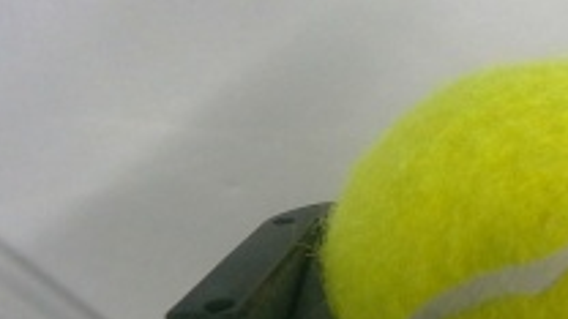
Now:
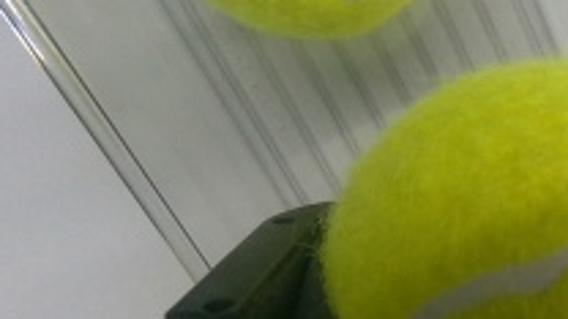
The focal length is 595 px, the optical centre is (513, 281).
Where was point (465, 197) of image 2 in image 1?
moved
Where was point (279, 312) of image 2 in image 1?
on the gripper
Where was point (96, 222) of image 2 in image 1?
out of view
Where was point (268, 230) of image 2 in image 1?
on the gripper
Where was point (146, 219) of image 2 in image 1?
out of view
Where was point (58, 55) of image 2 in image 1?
out of view
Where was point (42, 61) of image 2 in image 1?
out of view
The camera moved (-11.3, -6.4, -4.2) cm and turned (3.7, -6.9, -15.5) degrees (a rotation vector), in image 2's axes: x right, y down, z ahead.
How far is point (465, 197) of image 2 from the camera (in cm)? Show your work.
Same point in image 1: it moved, so can't triangulate
Depth ≈ 7.6 cm
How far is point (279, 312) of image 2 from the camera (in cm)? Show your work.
Same point in image 1: it moves with the camera, so can't triangulate
Depth ≈ 8.3 cm
